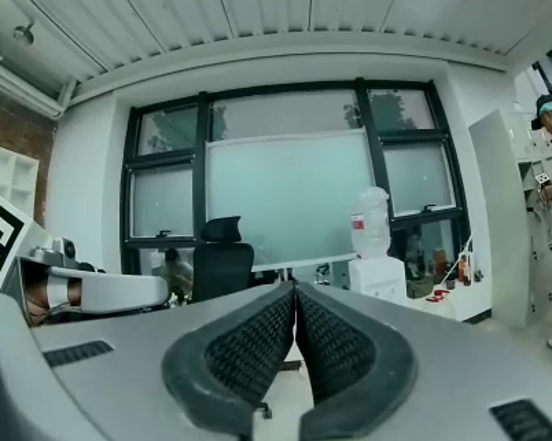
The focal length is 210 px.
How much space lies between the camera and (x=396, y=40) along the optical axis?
1.374m

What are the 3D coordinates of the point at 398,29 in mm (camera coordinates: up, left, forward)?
(1848, -1205, 1291)

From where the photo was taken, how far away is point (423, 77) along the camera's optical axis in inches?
65.14

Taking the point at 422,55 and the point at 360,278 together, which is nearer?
the point at 360,278

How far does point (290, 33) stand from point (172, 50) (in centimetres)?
120.5

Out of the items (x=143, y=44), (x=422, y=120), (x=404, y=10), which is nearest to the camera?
(x=404, y=10)

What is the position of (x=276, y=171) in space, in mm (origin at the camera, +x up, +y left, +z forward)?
(459, -3, 1896)

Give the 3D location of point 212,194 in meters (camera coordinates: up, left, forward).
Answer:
(0.238, 0.614, 1.949)

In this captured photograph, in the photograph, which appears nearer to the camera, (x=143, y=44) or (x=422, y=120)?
(x=143, y=44)

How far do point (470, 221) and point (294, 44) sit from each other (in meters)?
2.467

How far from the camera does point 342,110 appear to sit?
187.3cm

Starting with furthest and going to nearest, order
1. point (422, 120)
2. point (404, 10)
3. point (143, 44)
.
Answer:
1. point (422, 120)
2. point (143, 44)
3. point (404, 10)

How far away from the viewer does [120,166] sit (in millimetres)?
1916

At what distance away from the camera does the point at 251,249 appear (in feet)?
4.091

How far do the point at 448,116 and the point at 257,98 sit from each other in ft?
6.950

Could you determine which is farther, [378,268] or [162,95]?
[162,95]

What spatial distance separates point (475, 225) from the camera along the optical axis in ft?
5.009

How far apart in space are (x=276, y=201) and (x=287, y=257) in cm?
52.1

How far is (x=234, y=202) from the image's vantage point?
1.929 meters

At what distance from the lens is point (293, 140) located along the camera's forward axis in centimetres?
189.1

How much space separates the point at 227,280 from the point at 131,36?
7.416 feet

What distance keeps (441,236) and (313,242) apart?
1.484m

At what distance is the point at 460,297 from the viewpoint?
4.637 feet
